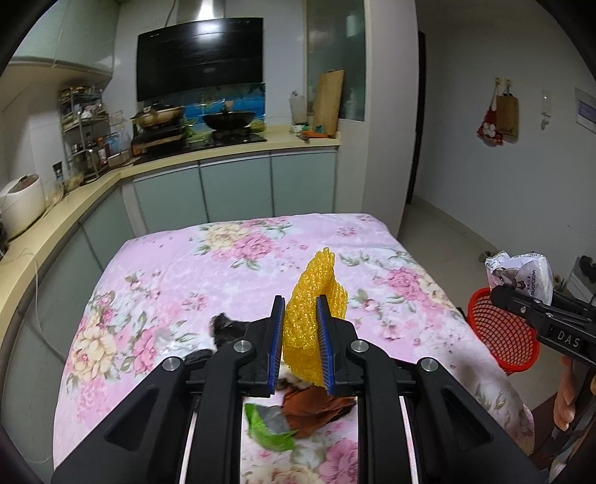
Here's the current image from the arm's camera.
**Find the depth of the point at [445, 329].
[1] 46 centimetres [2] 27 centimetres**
2

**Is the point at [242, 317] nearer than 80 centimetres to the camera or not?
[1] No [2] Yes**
2

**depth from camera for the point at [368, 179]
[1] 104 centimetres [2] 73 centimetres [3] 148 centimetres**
1

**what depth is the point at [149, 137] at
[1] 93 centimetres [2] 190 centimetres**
1

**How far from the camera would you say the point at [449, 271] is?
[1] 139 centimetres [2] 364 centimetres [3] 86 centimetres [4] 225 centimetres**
1

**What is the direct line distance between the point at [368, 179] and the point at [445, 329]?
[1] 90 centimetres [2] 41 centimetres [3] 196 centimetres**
1

